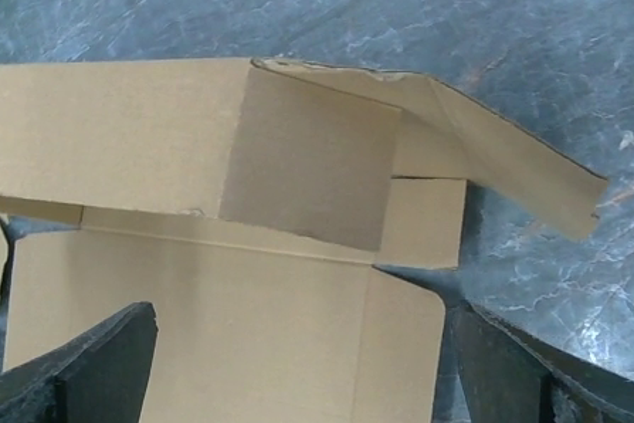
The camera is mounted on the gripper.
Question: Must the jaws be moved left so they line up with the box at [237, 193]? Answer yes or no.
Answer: yes

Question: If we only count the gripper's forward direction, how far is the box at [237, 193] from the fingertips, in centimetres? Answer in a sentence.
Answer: The box at [237, 193] lies ahead of the gripper tips, along the gripper axis, by 6 centimetres.

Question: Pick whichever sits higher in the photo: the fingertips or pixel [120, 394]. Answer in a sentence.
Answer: The fingertips are higher in the photo.

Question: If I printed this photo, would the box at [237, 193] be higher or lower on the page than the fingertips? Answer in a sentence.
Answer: The box at [237, 193] is higher in the photo.

